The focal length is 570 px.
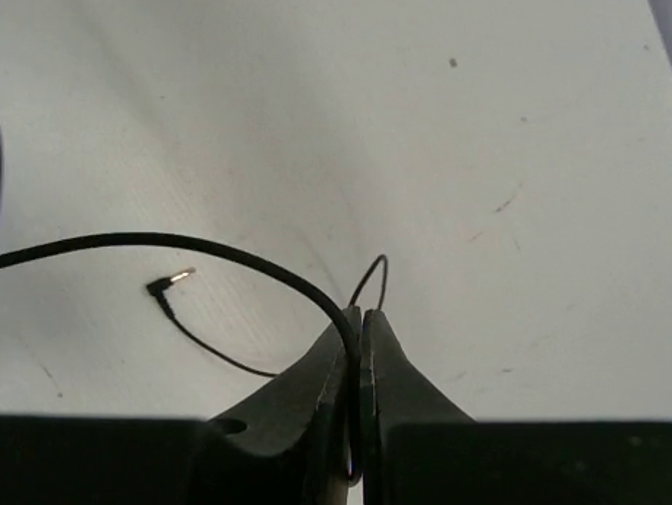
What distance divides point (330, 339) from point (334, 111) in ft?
0.905

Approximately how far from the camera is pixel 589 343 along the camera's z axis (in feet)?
1.519

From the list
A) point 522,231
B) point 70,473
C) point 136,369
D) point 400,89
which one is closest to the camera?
point 70,473

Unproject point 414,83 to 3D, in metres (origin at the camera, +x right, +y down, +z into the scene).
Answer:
(0.055, -0.118, 0.398)

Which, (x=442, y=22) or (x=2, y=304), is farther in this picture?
(x=442, y=22)

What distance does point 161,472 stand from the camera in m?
0.034

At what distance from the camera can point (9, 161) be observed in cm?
31.3

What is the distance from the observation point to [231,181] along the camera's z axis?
13.95 inches

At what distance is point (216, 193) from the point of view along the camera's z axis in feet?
1.153

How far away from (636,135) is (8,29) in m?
0.464

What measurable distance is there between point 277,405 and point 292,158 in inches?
11.59

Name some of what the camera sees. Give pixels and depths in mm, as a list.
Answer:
- metal plug (178, 278): 344 mm

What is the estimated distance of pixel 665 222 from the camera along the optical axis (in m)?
0.494

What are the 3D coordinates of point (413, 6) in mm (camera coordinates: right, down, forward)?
(54, -172, 397)

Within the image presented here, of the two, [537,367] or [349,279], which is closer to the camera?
[349,279]

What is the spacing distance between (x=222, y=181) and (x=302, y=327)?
0.104 meters

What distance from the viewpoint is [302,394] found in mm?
90

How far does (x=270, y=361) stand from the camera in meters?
0.365
